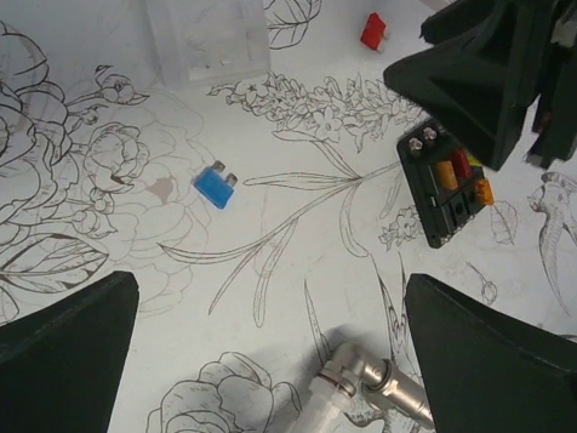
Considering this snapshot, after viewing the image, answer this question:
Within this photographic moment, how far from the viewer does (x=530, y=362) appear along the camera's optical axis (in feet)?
0.26

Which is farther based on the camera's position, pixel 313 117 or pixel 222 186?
pixel 313 117

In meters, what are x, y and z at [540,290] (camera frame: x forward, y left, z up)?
(0.438, -0.231, -0.068)

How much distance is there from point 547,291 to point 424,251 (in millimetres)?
182

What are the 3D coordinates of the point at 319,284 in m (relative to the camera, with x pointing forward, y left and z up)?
(0.293, -0.019, -0.042)

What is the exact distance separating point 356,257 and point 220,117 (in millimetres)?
128

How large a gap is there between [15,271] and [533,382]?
0.20m

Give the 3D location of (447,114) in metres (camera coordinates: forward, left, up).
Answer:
(0.241, -0.080, 0.051)

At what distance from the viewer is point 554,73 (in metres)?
0.18

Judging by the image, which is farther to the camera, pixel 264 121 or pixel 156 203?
pixel 264 121

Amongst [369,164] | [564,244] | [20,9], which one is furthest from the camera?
[564,244]

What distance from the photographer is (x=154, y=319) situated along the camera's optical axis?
237mm

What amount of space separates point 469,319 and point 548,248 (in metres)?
0.39

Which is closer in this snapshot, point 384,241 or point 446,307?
point 446,307

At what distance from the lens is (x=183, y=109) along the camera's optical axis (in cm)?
23.3

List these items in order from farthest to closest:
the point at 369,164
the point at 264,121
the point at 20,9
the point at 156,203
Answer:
the point at 369,164 → the point at 264,121 → the point at 156,203 → the point at 20,9

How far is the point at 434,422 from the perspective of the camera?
0.410 ft

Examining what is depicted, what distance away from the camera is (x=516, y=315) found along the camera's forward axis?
42.1 cm

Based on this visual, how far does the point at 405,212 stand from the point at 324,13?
0.14 meters

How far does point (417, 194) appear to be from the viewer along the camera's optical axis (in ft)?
1.06

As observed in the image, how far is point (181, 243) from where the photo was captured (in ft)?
0.79

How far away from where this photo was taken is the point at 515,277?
413 mm

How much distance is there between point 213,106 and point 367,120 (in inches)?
4.12
